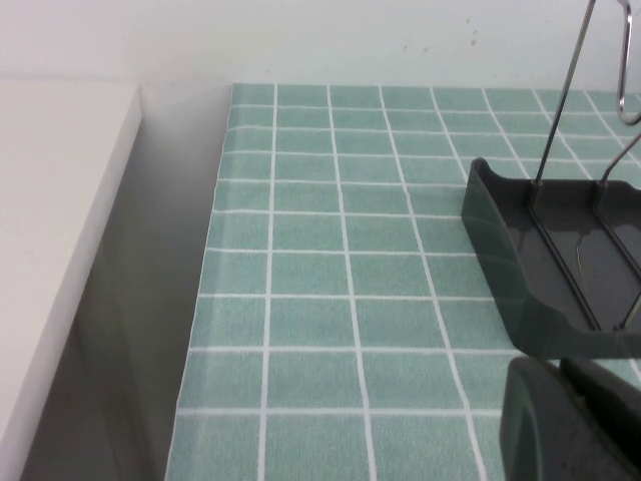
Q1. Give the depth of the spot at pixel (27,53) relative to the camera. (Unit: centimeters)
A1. 56.5cm

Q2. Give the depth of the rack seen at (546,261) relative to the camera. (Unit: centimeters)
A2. 41.4cm

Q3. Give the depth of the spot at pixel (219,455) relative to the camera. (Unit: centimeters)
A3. 28.0cm

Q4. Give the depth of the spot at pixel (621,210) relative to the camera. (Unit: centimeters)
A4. 46.0cm

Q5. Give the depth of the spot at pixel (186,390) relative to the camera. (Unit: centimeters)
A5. 30.6cm

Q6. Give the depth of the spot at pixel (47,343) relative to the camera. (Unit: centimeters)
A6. 34.6cm

